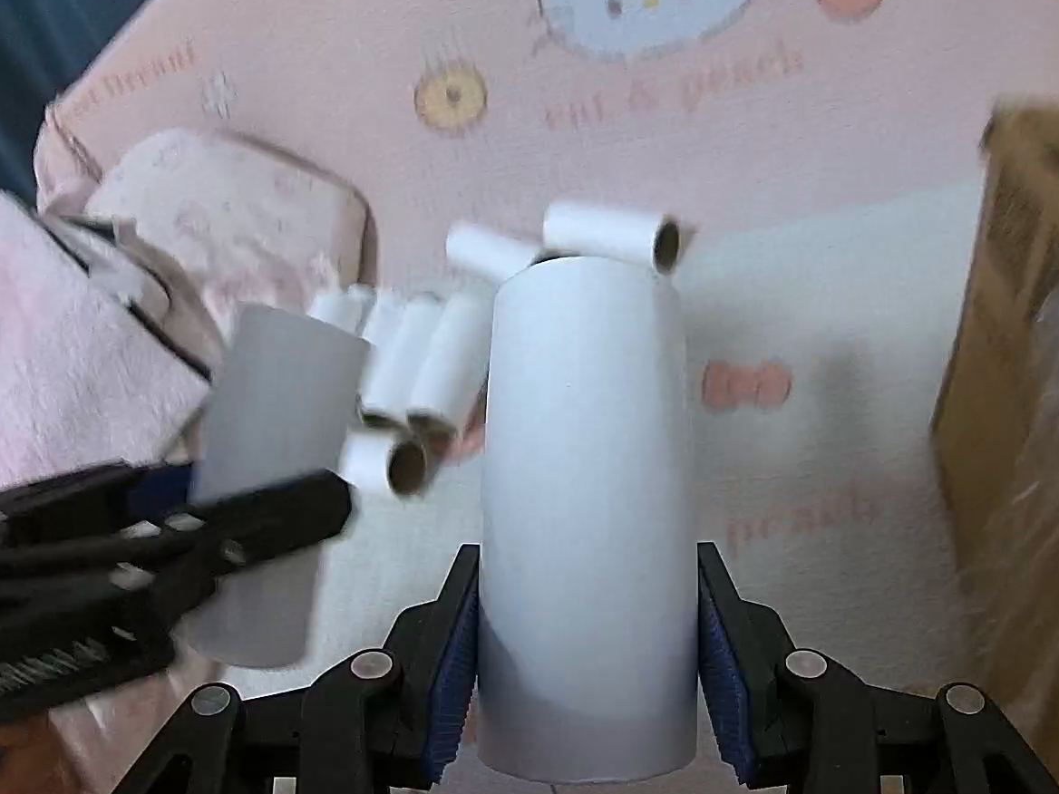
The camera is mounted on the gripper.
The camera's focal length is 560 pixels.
- Wider than 3 inches? I mean the white roll at (587, 566). Return a boolean.
- false
